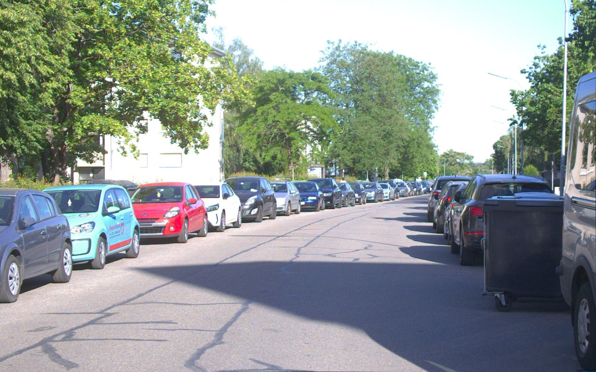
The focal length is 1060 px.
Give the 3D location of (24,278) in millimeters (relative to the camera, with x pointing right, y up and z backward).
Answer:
(-3467, -1226, -13574)

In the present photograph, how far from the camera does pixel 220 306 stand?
1287 cm

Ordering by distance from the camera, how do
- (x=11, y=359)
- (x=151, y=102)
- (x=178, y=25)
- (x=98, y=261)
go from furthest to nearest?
1. (x=178, y=25)
2. (x=151, y=102)
3. (x=98, y=261)
4. (x=11, y=359)

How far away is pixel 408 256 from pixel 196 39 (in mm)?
26678

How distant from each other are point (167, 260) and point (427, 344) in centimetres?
1095

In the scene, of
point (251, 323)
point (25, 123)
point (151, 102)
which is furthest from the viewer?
point (151, 102)

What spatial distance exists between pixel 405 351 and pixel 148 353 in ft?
7.49

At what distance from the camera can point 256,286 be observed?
601 inches

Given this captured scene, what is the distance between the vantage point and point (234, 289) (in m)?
14.9

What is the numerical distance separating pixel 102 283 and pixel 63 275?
0.70 meters

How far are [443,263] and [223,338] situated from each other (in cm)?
1008

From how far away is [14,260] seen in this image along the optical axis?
520 inches

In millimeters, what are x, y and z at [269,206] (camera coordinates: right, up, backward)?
(-934, -860, -37226)

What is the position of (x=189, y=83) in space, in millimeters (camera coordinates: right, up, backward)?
(-4523, 4177, -45143)

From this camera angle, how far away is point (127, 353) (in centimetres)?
955

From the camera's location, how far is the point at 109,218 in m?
18.7

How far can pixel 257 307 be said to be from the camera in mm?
12688

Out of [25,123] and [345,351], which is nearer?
[345,351]

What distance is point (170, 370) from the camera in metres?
8.56

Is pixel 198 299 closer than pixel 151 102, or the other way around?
pixel 198 299

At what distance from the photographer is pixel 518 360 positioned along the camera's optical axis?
30.1 ft

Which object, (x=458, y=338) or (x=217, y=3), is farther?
(x=217, y=3)

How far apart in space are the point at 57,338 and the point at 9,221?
4079 millimetres
